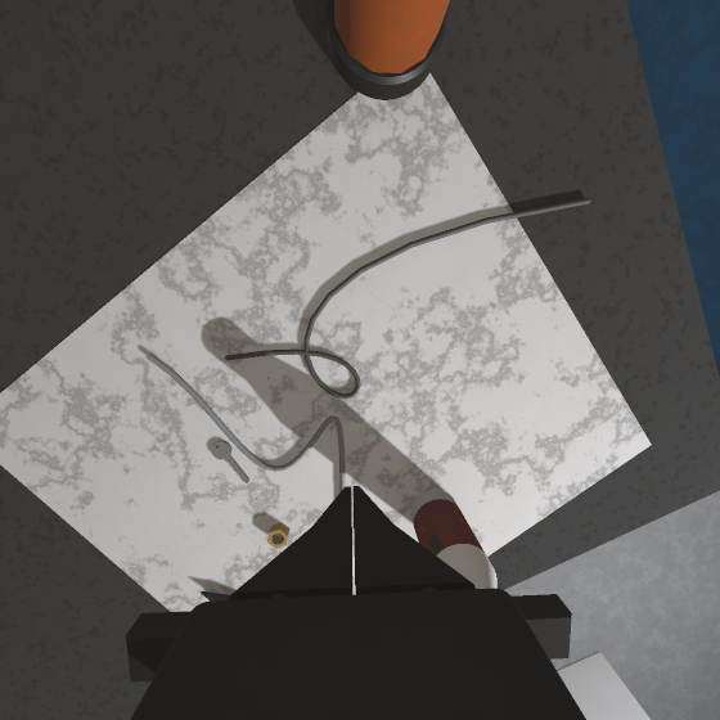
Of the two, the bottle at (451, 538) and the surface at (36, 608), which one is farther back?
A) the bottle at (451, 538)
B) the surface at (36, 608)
B
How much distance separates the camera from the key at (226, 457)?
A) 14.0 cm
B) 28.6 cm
B
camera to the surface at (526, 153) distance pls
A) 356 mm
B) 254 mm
B
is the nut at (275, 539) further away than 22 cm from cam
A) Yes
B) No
A
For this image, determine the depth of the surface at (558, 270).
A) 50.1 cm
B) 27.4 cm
B
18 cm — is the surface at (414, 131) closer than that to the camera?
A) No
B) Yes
A
